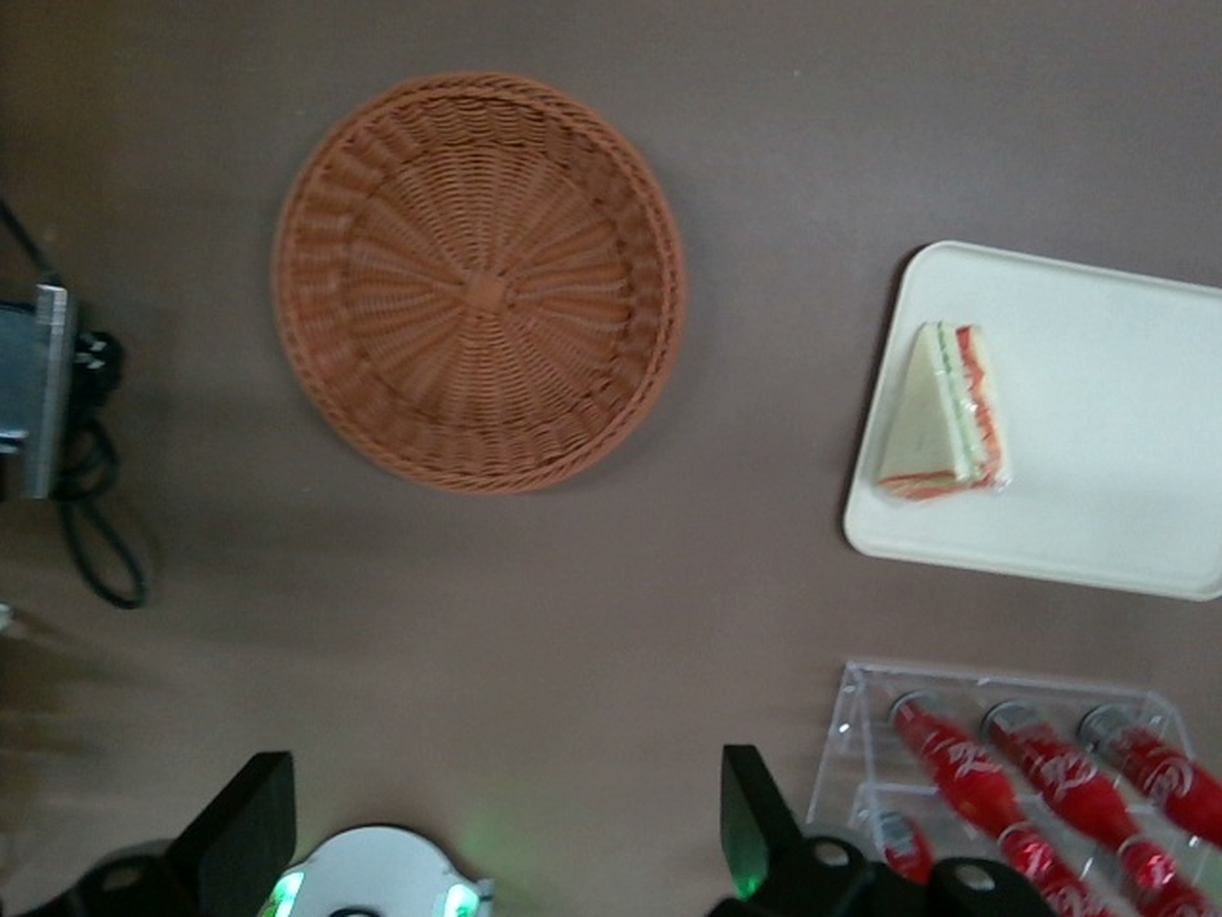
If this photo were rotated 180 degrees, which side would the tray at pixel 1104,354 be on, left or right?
left
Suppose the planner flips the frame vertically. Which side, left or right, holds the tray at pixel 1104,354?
right
